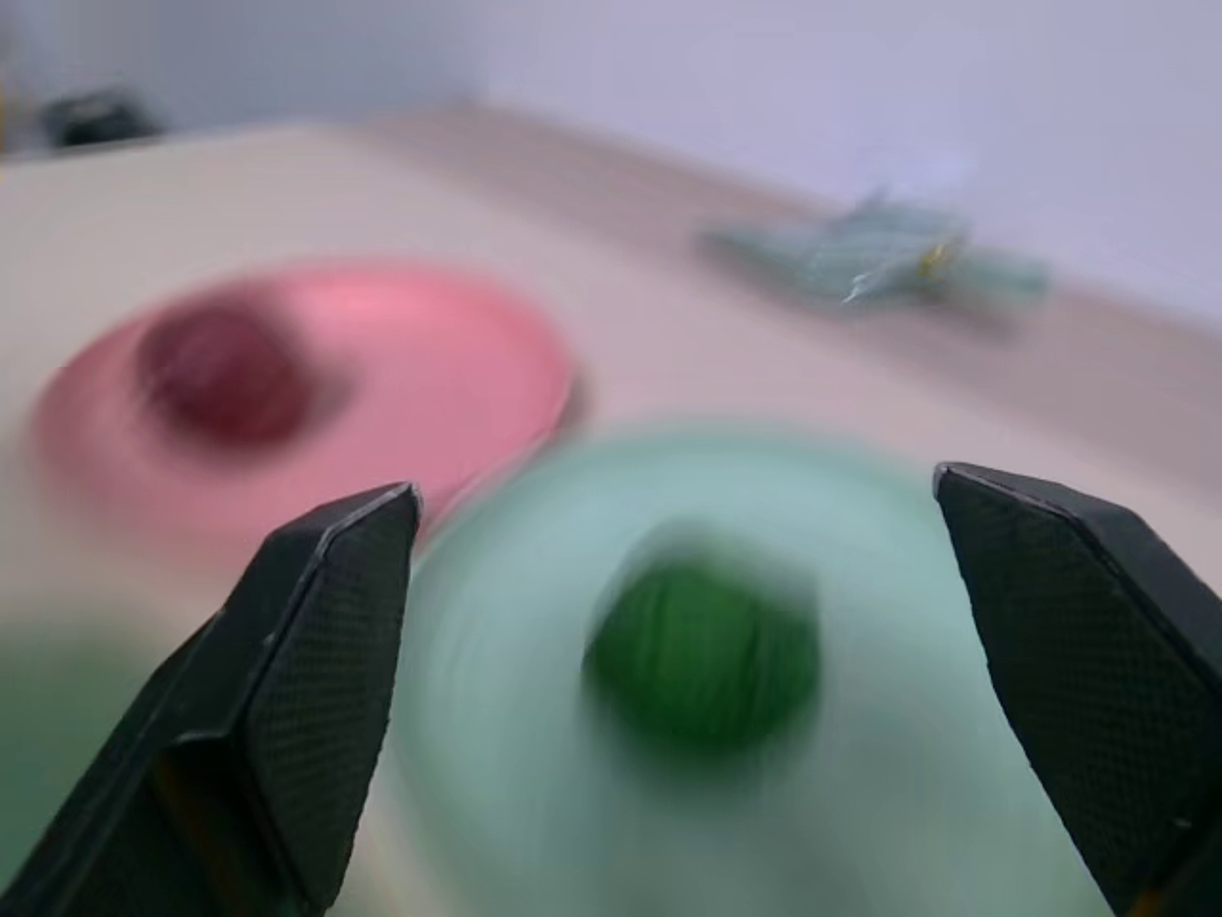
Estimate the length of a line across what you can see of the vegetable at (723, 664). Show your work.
Actual size ≈ 5.6 cm
Edges: (601, 618), (812, 698)
Size in pixels = √((812 − 601)² + (698 − 618)²) = 226 px
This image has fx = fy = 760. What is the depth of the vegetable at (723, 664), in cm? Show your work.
Depth = focal length × actual size / size in pixels = 760 × 5.6 / 226 = 18.8 cm
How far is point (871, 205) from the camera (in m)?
0.525
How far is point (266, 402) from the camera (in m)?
0.266
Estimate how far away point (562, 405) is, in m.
0.289
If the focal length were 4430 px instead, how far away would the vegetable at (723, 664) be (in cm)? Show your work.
Depth = focal length × actual size / size in pixels = 4430 × 5.6 / 226 = 109.8 cm
